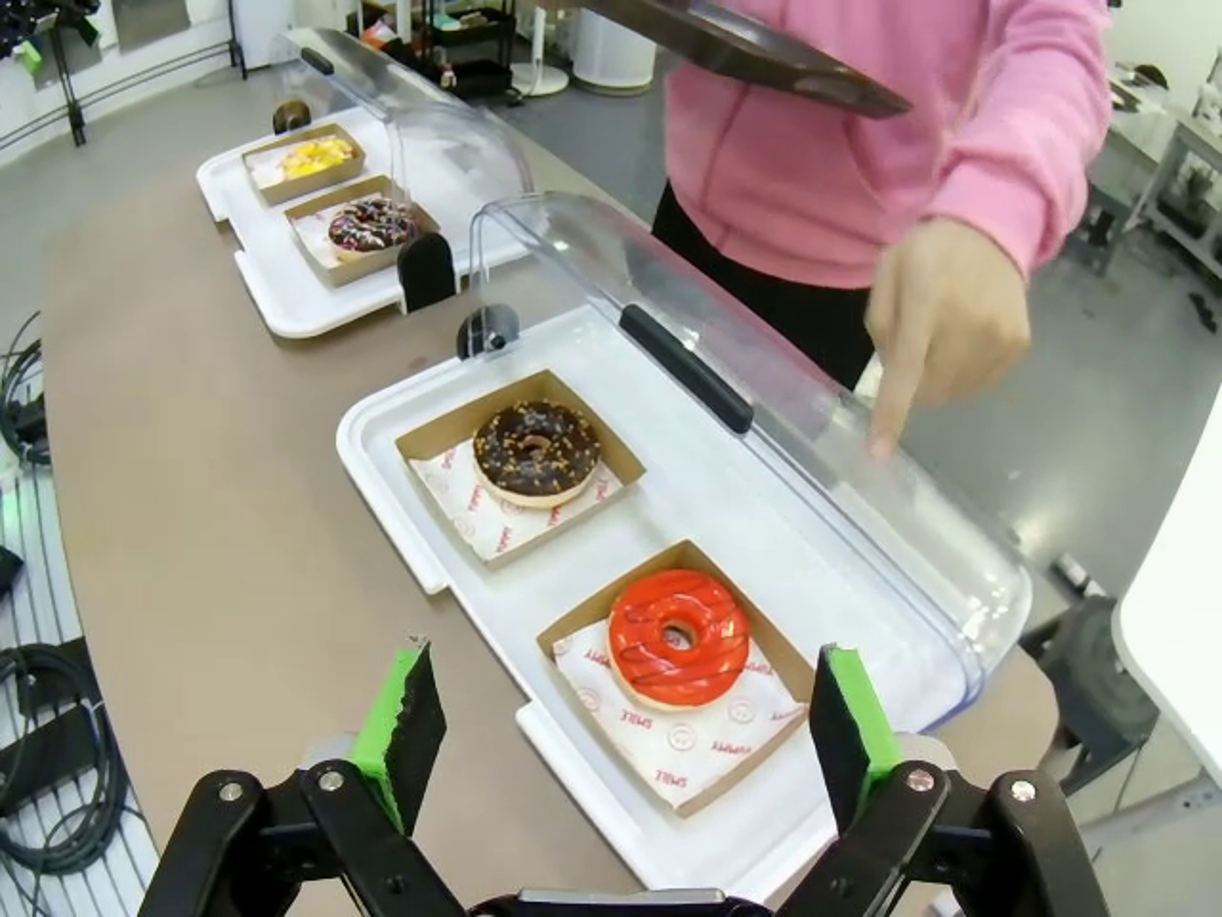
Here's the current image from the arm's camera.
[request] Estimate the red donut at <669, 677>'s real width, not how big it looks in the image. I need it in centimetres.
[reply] About 8.8 centimeters across.
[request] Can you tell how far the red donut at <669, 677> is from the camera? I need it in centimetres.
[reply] Around 40.3 centimeters.
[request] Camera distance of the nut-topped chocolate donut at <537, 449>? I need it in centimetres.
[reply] Close to 51.0 centimeters.
